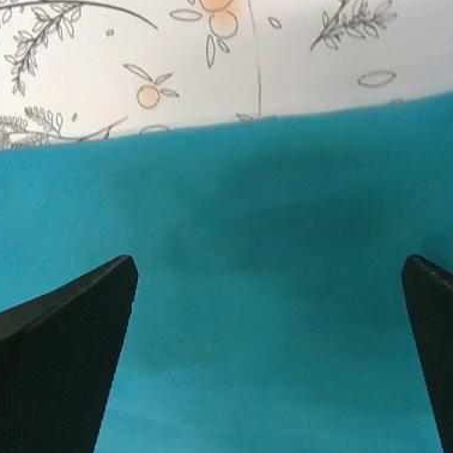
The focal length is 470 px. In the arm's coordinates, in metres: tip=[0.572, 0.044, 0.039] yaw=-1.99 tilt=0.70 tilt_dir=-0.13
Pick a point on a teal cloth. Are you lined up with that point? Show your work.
Teal cloth: at (270, 372)
Spot straight below the gripper: (282, 246)
Offset right in the picture: about -0.005 m
Offset up in the picture: about -0.052 m
Picture right, in the arm's axes = (cos(yaw), sin(yaw)) = (cos(-1.99), sin(-1.99)) = (-0.407, -0.913)
Picture up, in the arm's axes = (-sin(yaw), cos(yaw)) = (0.913, -0.407)
Move = offset right * picture right + offset up * picture up = -0.005 * (-0.407, -0.913) + (-0.052) * (0.913, -0.407) = (-0.045, 0.026) m
Target = tip + move = (0.572, 0.044) + (-0.045, 0.026) = (0.527, 0.070) m
Length of the move = sqrt((-0.045)^2 + 0.026^2) = 0.052 m
Lined up (within 0.02 m)? 0.052 >= 0.02, so no
